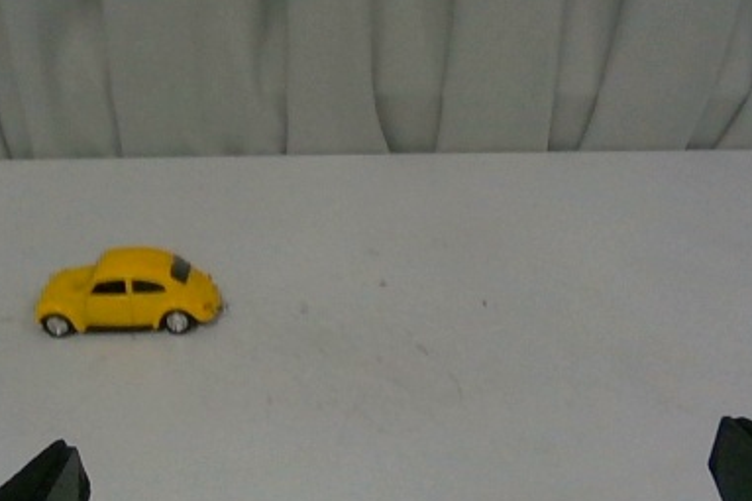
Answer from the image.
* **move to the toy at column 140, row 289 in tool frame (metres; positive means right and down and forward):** [-0.106, 0.177, 0.327]
